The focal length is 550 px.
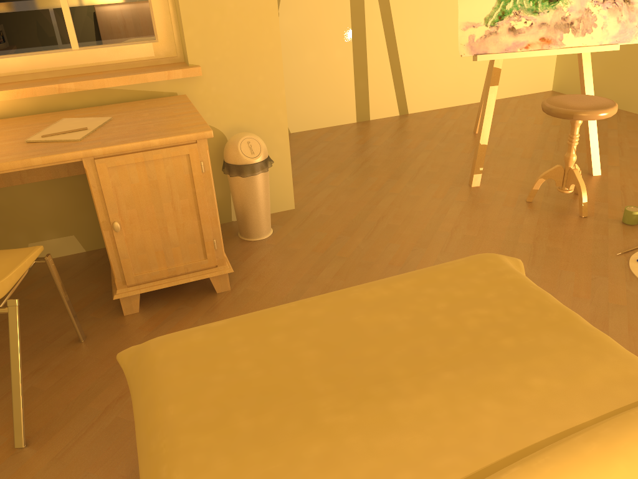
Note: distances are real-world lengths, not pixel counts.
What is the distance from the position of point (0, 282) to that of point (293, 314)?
93 centimetres

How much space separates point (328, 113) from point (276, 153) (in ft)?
5.39

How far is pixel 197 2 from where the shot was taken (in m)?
2.51

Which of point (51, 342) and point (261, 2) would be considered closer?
point (51, 342)

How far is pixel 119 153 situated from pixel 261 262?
87 centimetres

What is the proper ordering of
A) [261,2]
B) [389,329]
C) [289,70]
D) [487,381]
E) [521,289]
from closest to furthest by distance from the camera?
[487,381], [389,329], [521,289], [261,2], [289,70]

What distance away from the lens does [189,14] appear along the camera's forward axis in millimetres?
2520

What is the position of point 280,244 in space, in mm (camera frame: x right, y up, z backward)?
(-192, -23, -2768)

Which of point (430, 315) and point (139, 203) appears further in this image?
point (139, 203)

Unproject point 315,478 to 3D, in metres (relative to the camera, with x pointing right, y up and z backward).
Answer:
(-0.01, -0.45, -1.03)

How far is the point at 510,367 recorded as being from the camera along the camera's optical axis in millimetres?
1266

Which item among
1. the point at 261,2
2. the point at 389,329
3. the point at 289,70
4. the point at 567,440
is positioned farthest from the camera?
the point at 289,70

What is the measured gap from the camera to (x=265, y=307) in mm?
2286

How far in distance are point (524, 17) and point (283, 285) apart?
196cm

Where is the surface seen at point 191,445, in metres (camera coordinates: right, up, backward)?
(-0.26, -0.42, -1.12)

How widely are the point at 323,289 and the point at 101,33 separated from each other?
157cm

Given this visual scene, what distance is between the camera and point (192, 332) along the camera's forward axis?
4.77ft

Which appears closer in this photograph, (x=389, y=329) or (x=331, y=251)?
(x=389, y=329)

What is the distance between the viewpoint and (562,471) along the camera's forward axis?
94 cm

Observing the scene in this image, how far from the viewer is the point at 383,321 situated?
1452mm

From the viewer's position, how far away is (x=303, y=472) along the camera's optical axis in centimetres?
105

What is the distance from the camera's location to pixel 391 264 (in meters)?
2.54

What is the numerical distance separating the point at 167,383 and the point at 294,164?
263 centimetres
